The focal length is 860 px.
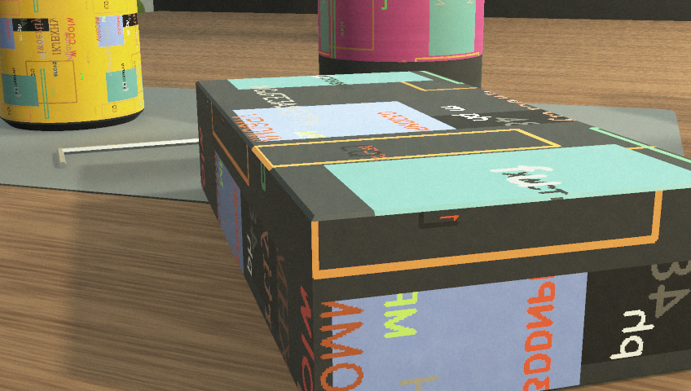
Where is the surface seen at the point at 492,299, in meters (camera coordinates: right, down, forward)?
(0.027, 0.019, 0.161)

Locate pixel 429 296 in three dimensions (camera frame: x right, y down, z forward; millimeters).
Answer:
(15, 18, 157)

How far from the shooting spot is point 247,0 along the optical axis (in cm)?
138.3

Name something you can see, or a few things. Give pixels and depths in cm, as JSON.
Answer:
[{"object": "hex key", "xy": [121, 147], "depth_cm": 38.8}]

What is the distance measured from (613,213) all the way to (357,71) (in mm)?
223

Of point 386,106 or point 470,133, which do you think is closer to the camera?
point 470,133

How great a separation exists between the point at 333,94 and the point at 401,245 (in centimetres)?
13.2

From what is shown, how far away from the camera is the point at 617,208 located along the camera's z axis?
6.42 inches

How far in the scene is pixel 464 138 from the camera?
210 mm

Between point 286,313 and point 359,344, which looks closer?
point 359,344

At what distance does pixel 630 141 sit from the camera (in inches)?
8.06

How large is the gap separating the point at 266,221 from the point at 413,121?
0.196ft

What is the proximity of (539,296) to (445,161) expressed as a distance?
0.038m

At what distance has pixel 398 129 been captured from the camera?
0.220m

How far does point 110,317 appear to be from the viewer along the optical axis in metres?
0.209

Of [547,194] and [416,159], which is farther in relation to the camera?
[416,159]

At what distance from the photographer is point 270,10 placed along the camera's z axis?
1.371 m

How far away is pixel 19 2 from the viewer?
1.359 ft
